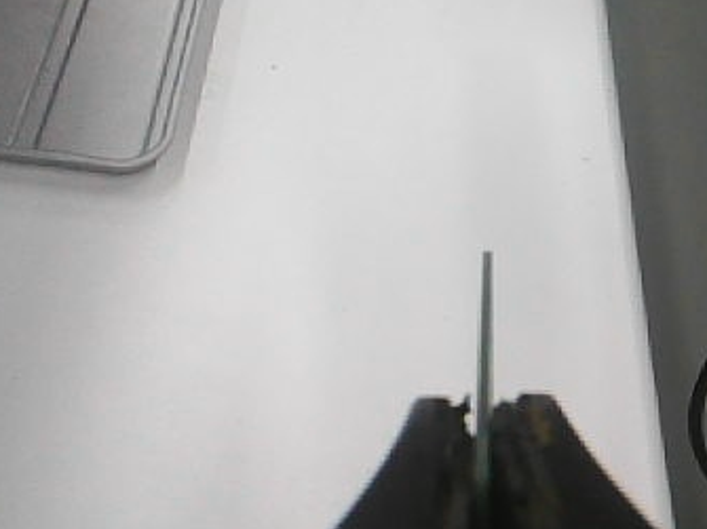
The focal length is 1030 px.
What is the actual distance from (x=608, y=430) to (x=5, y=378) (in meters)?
0.197

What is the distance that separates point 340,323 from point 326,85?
115 mm

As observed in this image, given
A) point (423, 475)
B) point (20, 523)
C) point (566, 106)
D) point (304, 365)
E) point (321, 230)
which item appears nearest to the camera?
point (423, 475)

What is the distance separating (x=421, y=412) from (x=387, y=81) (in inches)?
12.73

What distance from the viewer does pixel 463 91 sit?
43.7 centimetres

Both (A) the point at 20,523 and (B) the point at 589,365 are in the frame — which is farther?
(B) the point at 589,365

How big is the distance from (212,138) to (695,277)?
100.7 centimetres

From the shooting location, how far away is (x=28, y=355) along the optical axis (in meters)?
0.348

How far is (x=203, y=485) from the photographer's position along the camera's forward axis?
328mm

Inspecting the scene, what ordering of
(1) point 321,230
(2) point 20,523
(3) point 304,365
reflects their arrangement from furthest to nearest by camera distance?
(1) point 321,230 → (3) point 304,365 → (2) point 20,523

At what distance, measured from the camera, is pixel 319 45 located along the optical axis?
443mm

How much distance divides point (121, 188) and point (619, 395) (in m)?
0.194

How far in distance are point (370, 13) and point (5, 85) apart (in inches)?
6.00

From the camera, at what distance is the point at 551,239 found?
1.299ft

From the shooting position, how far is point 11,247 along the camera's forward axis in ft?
1.216

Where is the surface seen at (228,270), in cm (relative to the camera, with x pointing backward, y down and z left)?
(-37.4, 0.2, 4.3)

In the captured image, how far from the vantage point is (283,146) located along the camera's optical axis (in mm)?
409

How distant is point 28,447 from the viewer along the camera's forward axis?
331 mm

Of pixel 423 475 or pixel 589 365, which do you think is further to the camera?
pixel 589 365

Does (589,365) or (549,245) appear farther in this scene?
(549,245)

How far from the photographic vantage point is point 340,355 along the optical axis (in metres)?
0.358

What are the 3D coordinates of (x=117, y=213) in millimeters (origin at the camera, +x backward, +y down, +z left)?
(-383, -18, 83)

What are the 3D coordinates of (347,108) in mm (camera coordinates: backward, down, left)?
(-424, -64, 3)
